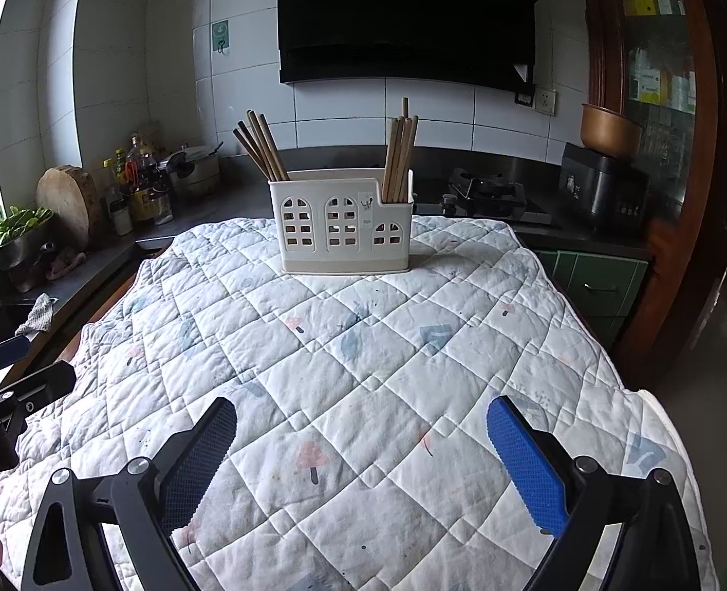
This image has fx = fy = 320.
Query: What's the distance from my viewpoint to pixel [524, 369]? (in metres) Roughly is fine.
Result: 0.30 m.
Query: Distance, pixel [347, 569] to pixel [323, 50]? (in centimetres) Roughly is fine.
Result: 124 cm.
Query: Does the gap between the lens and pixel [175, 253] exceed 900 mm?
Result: Nope.
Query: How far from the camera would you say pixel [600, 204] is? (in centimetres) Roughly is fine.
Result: 72 cm.
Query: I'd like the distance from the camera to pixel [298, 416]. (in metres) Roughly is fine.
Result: 0.26 m.
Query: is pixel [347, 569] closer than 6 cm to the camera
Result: Nope.
